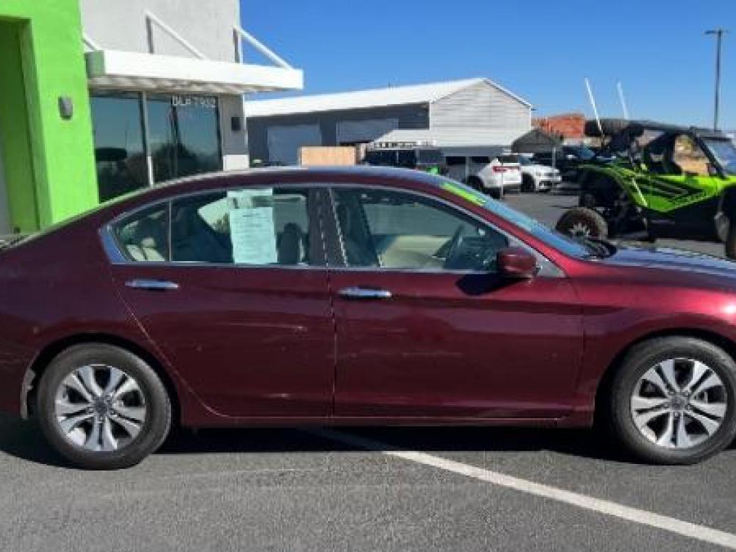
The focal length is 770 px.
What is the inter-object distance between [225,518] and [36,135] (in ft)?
27.2

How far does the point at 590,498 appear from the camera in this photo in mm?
3607

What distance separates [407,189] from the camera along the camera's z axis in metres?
4.07

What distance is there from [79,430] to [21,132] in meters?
8.01

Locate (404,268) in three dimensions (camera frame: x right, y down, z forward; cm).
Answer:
(19, -4, 394)

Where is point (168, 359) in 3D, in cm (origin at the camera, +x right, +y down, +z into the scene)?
(-103, 43, 401)

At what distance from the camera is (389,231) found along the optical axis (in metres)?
4.14

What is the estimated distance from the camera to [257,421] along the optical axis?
409 centimetres

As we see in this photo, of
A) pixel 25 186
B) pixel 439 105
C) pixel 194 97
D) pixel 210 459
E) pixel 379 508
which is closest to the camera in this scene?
pixel 379 508

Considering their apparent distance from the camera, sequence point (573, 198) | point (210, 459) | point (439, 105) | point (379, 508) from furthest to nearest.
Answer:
point (439, 105) → point (573, 198) → point (210, 459) → point (379, 508)

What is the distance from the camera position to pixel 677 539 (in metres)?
3.22

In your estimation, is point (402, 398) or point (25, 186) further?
point (25, 186)

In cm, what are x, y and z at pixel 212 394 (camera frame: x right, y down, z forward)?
(-81, 62, 404)

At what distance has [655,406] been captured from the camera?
152 inches

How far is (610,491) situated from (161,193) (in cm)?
278

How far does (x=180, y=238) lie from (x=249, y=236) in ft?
1.22

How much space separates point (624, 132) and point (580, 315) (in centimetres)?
820

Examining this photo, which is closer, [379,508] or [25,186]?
[379,508]

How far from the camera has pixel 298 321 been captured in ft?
12.8

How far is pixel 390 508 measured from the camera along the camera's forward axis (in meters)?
3.60

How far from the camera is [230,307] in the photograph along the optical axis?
3962 mm

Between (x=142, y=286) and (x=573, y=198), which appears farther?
(x=573, y=198)

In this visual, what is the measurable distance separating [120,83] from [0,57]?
1.74m
